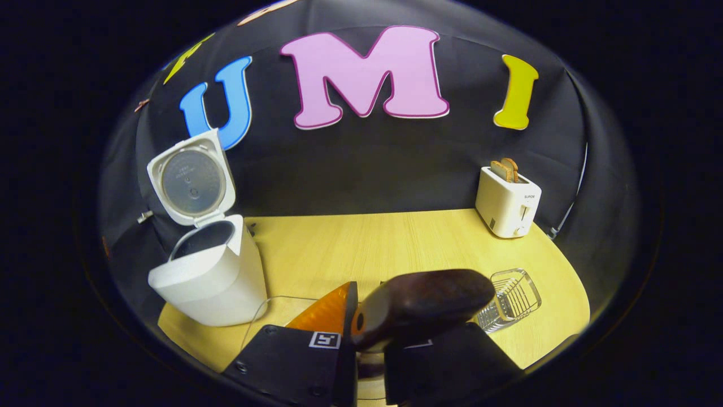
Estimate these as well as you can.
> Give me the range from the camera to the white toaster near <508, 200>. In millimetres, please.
338 millimetres
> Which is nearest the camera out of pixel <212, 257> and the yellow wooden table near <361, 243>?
pixel <212, 257>
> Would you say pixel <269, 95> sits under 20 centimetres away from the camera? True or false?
false
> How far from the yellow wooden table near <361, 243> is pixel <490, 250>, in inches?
13.5 inches
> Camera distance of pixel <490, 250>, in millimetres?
361 millimetres
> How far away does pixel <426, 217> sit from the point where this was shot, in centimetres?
54.1 centimetres
